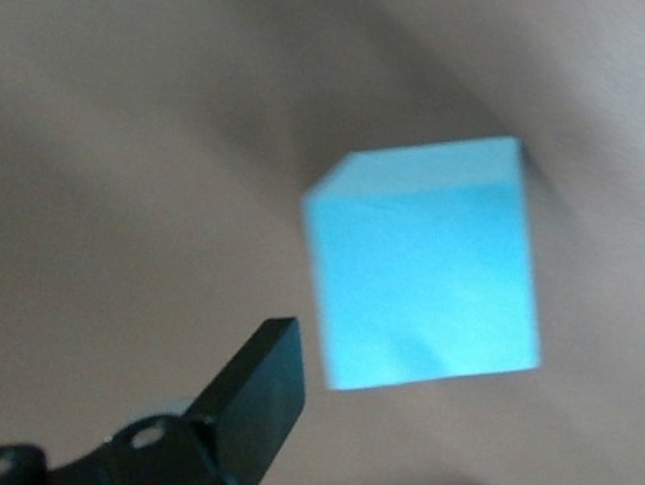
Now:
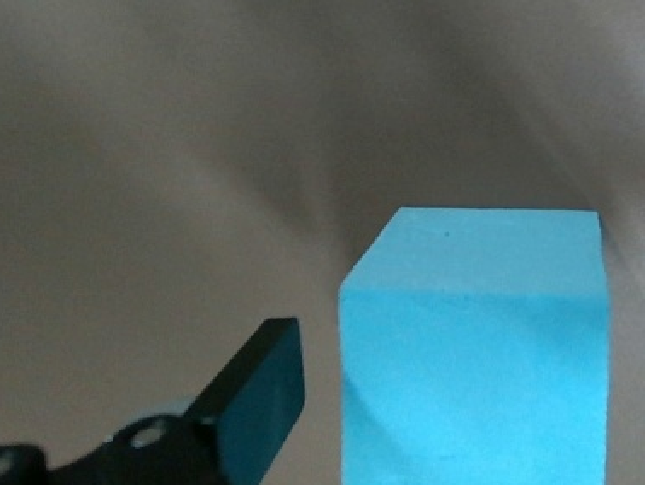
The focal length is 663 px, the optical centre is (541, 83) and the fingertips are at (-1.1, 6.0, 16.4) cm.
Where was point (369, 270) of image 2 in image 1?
[331, 191]
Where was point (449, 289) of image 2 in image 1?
[395, 191]
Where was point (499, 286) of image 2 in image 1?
[434, 185]
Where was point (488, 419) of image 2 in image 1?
[435, 290]
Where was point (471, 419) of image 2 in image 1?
[422, 291]
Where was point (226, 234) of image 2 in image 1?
[209, 203]
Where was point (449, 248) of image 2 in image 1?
[395, 172]
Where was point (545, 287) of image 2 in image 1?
[471, 180]
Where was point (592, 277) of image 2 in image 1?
[508, 172]
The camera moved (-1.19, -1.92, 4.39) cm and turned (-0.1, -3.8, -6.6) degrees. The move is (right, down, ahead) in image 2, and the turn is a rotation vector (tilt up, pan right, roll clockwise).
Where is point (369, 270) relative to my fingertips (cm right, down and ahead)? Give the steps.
Same point in image 1: (331, 191)
Lens distortion: small
Without the rotation = (331, 191) rotated by (0.1, 3.8, 6.6) degrees = (368, 166)
Parallax in y = 166 - 270 = -104 px
Pixels from centre = 166 - 83 = 83 px
Depth = (focal length * move down - pixels from centre * move ahead) / parallax = (663 * (-1.92) - 83 * 4.39) / (-104) = (-1272.96 - 364.37) / (-104) = -1637.33 / (-104) = 15.7 cm
Right of the camera = (x - centre x) * depth / focal length = (369 - 541) * 15.7 / 663 = -4.1 cm
Down from the camera = (y - centre y) * depth / focal length = (270 - 83) * 15.7 / 663 = 4.4 cm
Offset = (right, down, depth) - fingertips = (-4.1, 4.4, 15.7) - (-1.1, 6.0, 16.4) = (-3.0, -1.6, -0.7) cm
Is that point where the fingertips would close? maybe
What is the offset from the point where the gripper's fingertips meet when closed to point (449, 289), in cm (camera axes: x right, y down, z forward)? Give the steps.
Same point in image 1: (395, 191)
Lens distortion: small
Without the rotation = (395, 191) rotated by (0.1, 3.8, 6.6) degrees = (429, 174)
Parallax in y = 174 - 289 = -115 px
Pixels from centre = 174 - 83 = 91 px
Depth = (focal length * move down - pixels from centre * move ahead) / parallax = (663 * (-1.92) - 91 * 4.39) / (-115) = (-1272.96 - 399.49) / (-115) = -1672.45 / (-115) = 14.5 cm
Right of the camera = (x - centre x) * depth / focal length = (449 - 541) * 14.5 / 663 = -2.0 cm
Down from the camera = (y - centre y) * depth / focal length = (289 - 83) * 14.5 / 663 = 4.5 cm
Offset = (right, down, depth) - fingertips = (-2.0, 4.5, 14.5) - (-1.1, 6.0, 16.4) = (-0.9, -1.5, -1.9) cm
Is that point where the fingertips would close? maybe
